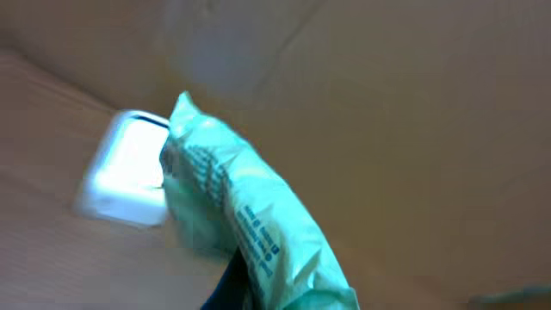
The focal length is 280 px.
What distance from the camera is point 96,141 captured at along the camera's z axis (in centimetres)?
39.4

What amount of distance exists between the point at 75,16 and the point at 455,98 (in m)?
0.490

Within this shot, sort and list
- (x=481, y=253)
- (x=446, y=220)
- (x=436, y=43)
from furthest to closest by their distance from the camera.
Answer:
(x=481, y=253) → (x=446, y=220) → (x=436, y=43)

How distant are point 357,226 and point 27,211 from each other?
1.628 feet

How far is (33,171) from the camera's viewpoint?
0.330 meters

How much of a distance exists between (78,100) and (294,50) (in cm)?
32.8

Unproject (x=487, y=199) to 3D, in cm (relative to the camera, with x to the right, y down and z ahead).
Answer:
(33.1, 7.0, 42.6)

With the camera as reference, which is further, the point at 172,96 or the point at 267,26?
the point at 172,96

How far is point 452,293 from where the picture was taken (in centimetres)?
62.6

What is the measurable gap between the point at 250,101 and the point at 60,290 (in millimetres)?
305

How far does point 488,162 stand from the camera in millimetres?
380

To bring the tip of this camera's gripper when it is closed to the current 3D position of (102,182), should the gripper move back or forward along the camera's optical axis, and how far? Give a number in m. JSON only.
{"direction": "forward", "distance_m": 0.216}

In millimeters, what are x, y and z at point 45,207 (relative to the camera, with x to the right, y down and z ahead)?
(-261, 61, 317)

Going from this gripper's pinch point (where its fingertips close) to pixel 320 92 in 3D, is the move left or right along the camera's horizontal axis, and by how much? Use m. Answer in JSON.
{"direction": "right", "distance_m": 0.062}

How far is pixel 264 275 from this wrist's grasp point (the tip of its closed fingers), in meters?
0.028

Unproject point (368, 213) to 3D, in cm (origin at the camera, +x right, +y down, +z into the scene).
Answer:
(17.1, 10.7, 50.2)

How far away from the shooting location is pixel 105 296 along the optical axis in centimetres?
30.2

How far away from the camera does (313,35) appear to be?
31.7 centimetres

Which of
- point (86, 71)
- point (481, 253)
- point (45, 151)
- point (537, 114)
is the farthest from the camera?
point (481, 253)

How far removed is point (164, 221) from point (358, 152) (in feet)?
0.966

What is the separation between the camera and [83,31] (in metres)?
0.373

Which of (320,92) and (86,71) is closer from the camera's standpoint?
(320,92)

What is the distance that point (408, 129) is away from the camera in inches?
14.66

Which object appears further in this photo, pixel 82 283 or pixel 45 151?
pixel 45 151

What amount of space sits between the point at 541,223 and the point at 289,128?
42.5 centimetres

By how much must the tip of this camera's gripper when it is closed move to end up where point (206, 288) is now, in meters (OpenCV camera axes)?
(-0.087, 0.141, 0.269)

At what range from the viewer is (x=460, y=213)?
45.7 cm
